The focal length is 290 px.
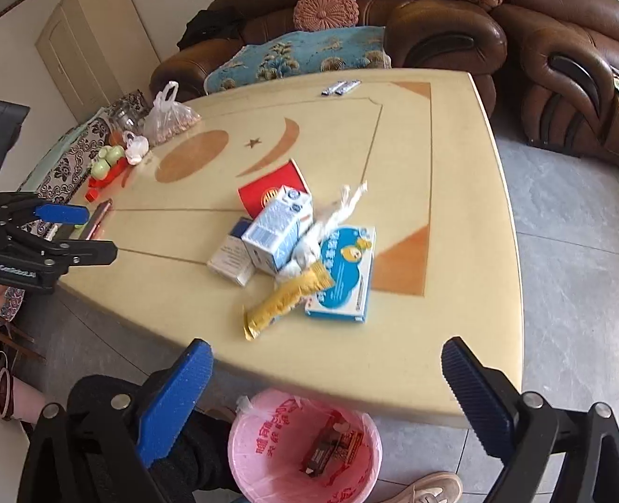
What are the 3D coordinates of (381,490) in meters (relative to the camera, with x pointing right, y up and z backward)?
(0.159, -0.555, -0.483)

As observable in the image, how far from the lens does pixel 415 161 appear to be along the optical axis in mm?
405

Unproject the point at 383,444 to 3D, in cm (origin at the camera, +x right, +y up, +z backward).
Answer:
(17.0, -45.5, -55.4)

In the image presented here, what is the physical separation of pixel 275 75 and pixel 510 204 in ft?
3.824

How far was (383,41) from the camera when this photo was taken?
36.93 inches

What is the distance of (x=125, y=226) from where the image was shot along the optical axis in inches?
20.77

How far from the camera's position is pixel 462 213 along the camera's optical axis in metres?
0.329

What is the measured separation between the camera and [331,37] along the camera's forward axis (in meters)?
1.092

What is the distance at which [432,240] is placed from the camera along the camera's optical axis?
0.319 metres

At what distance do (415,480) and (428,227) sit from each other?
587 millimetres

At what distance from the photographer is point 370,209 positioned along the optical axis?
370mm

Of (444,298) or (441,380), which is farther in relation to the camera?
(444,298)

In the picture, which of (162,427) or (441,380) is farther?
(441,380)

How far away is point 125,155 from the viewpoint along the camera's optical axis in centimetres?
72.0

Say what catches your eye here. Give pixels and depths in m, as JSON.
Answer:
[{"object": "dark wrapper", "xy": [330, 450], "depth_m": 0.557}, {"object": "pink bag", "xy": [304, 454], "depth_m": 0.567}, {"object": "carton", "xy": [278, 229], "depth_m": 0.297}]

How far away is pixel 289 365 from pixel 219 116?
2.295 ft

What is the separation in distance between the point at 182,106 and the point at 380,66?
74.4cm

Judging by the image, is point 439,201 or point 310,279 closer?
point 310,279
